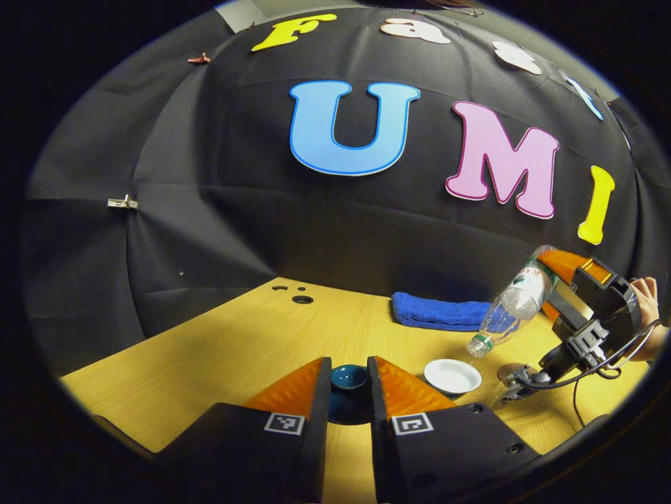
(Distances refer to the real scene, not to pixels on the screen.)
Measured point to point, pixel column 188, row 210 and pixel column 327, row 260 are 449 millimetres apart.
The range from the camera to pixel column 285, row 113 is 444 millimetres.
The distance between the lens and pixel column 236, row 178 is 529 millimetres.
